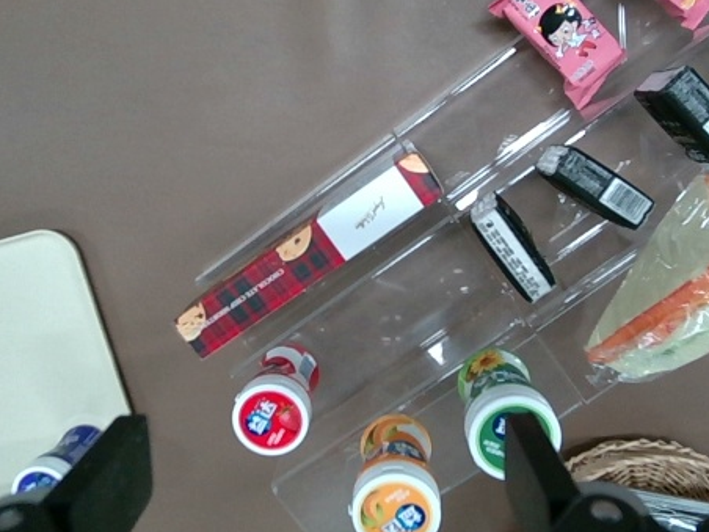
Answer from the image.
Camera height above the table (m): 0.570
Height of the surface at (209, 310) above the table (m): 0.112
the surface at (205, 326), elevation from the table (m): 0.112
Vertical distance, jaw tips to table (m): 0.424
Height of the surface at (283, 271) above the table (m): 0.112
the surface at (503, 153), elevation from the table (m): 0.000
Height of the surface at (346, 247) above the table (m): 0.112
